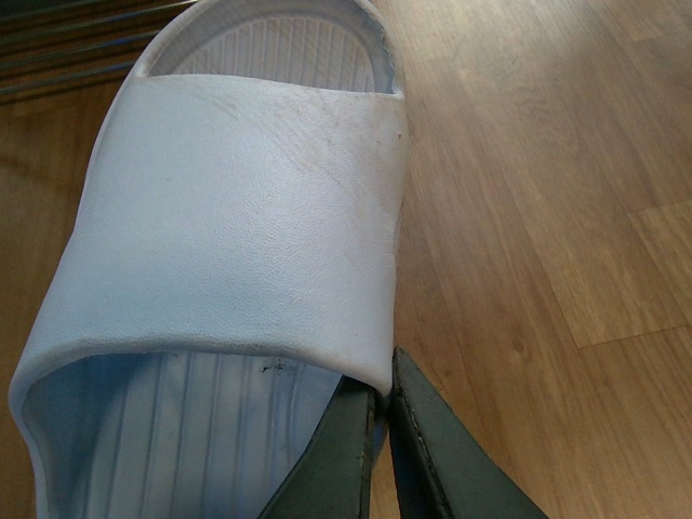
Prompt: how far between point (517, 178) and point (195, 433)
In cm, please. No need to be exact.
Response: ~53 centimetres.

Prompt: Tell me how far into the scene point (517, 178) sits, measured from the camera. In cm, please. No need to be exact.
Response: ~55 centimetres.

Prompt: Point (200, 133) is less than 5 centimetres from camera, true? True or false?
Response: False.

